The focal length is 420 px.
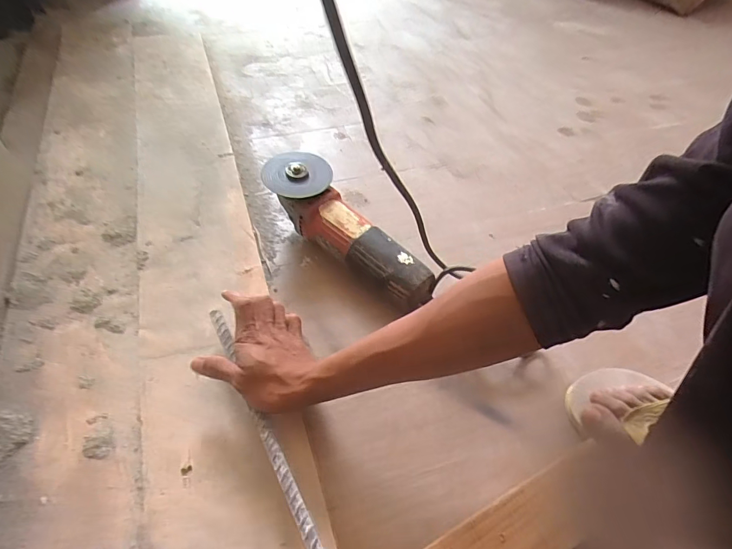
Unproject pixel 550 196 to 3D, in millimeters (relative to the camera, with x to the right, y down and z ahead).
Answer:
(296, -126, 681)

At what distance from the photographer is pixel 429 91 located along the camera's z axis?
88.5 centimetres

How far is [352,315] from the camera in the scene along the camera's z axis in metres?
0.52

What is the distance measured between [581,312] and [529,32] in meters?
1.11

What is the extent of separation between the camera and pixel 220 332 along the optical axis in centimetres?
44.7

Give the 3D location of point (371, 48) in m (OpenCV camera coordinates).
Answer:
(0.013, -0.515, 0.967)

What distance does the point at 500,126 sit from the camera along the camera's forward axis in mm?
835

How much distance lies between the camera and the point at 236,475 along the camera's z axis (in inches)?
15.39

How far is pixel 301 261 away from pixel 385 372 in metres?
0.25

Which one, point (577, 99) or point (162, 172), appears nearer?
point (162, 172)

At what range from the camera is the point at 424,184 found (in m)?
0.69

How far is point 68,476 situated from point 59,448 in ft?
0.10

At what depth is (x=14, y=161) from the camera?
0.60 meters

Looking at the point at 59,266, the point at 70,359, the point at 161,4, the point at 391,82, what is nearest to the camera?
the point at 70,359

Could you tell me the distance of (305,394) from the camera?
0.38 metres

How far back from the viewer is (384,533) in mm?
381

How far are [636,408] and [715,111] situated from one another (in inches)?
40.85

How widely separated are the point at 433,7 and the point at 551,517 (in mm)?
1226

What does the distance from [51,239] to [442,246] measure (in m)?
0.52

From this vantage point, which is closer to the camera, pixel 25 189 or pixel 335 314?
pixel 335 314

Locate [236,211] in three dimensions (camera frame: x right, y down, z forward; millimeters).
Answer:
(-184, -89, 606)

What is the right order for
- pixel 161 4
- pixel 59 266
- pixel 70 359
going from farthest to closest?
pixel 161 4 → pixel 59 266 → pixel 70 359
